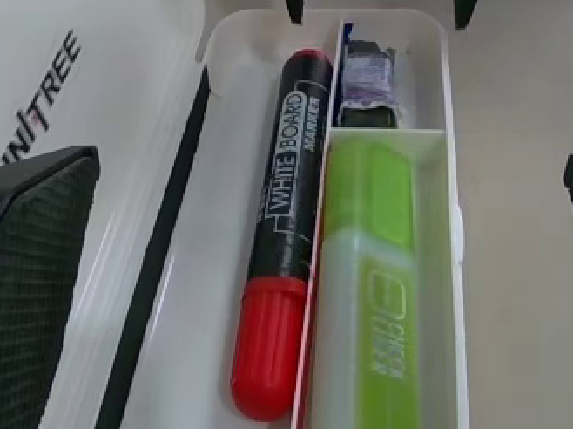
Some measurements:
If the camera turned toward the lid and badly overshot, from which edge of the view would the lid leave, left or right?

Right

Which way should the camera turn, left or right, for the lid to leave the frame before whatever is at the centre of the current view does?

Right

